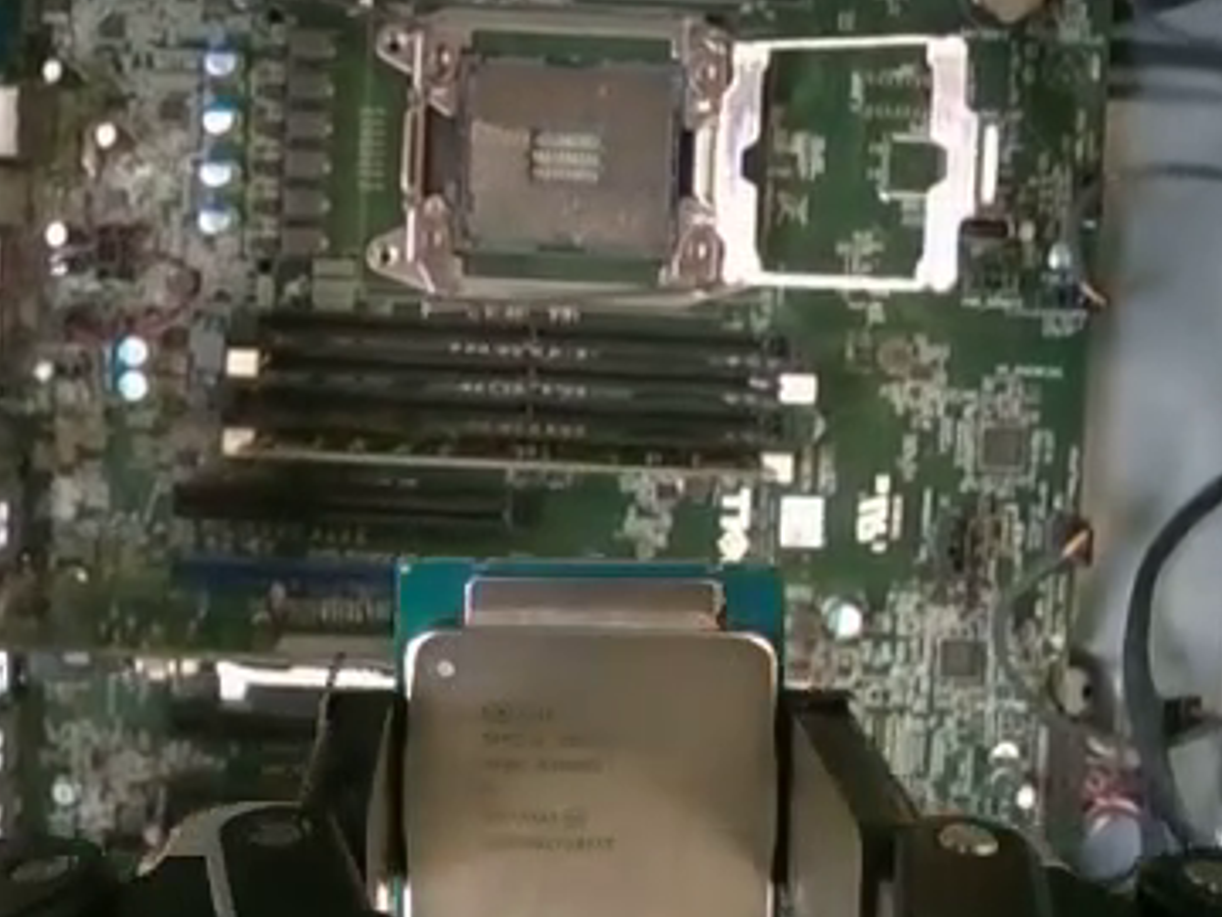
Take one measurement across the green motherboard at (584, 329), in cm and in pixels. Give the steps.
Physical size ~ 28.7 cm
Edge pixels: (14, 317), (1083, 341)
Size in pixels = sqrt((1083 - 14)**2 + (341 - 317)**2) = 1069 px
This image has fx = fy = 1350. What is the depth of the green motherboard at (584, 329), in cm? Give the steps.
Distance = focal length * physical size / size in pixels = 1350 * 28.7 / 1069 = 36.2 cm
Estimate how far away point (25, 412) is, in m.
0.361
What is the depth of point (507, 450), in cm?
36.0
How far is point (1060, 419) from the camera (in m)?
0.363
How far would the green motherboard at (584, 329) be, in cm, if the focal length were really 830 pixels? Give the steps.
Distance = focal length * physical size / size in pixels = 830 * 28.7 / 1069 = 22.3 cm
